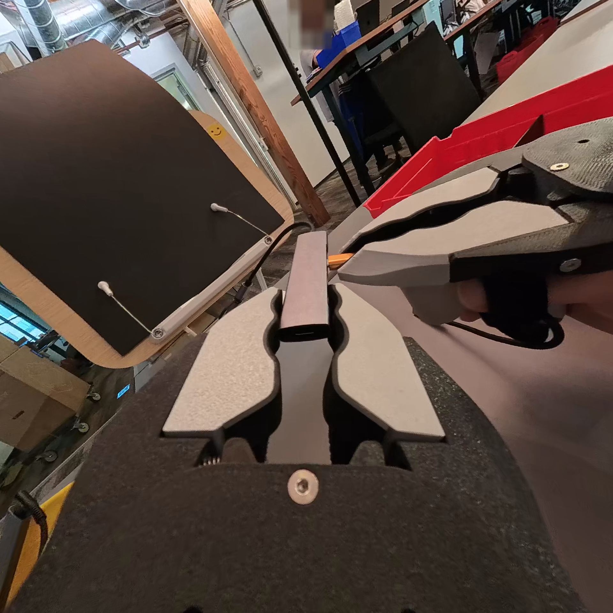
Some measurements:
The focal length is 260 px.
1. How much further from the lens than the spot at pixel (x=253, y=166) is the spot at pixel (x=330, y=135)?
456.3 centimetres.
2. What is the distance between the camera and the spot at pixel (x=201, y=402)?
6.9 centimetres.
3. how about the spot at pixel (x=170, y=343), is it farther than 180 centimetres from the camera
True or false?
True.
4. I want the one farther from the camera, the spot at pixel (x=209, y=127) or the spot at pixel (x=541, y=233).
The spot at pixel (x=209, y=127).
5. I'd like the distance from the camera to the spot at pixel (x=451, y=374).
23.2 centimetres.
